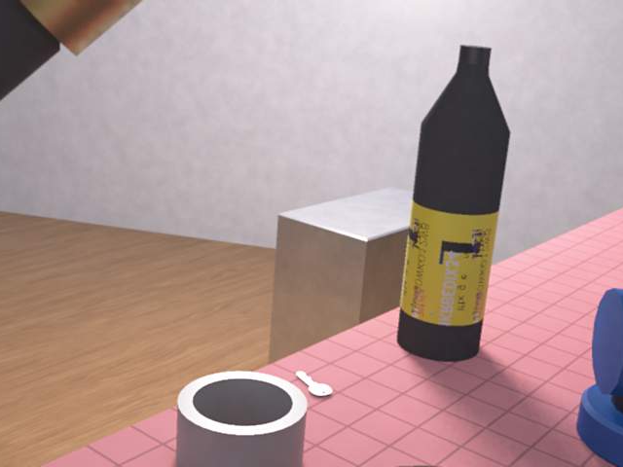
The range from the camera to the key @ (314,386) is 75.3 centimeters.
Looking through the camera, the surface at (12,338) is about 250.4 centimeters away.
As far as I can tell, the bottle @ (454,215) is 78.9 centimeters from the camera.
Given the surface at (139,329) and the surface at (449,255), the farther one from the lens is the surface at (139,329).
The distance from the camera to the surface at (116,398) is 219.5 centimeters.
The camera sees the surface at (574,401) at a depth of 76.9 centimeters.
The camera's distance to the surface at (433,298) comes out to 81.6 centimeters.
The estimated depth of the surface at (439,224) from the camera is 79.6 centimeters.
